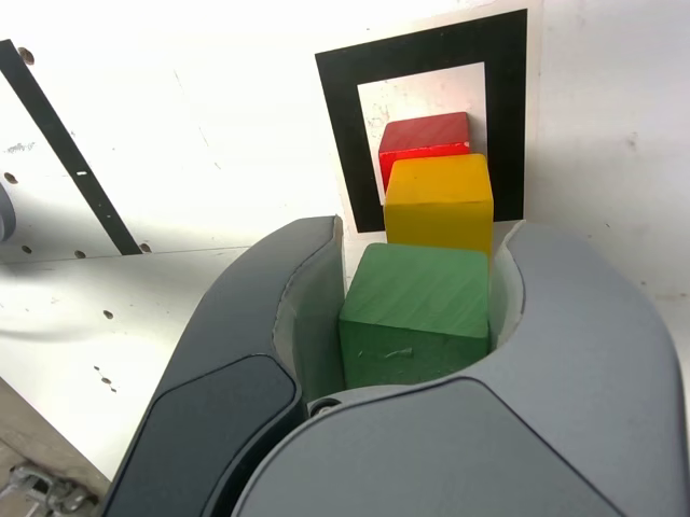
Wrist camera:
- Estimate the camera's range to pixel (620, 68).
A) 0.39 meters B) 0.19 meters
- B
- For this image, determine the depth of pixel (435, 35).
A) 0.35 meters B) 0.64 meters C) 0.19 meters
- C
- Determine the distance from pixel (92, 98) to pixel (435, 35).
A) 0.28 meters B) 0.20 meters
- B
- What depth does the camera see pixel (567, 22) at?
A) 0.31 meters B) 0.18 meters
- B
- For this photo, is pixel (195, 110) or pixel (482, 189) closer to the camera?
A) pixel (195, 110) B) pixel (482, 189)
- B
- Please tell me the depth of pixel (537, 162) as seen from the camera.
A) 0.03 meters B) 0.22 meters C) 0.11 meters D) 0.05 meters
- B
- Using depth, how far is pixel (482, 189) from pixel (620, 68)?
A) 0.17 meters B) 0.03 meters C) 0.10 meters D) 0.05 meters
- C
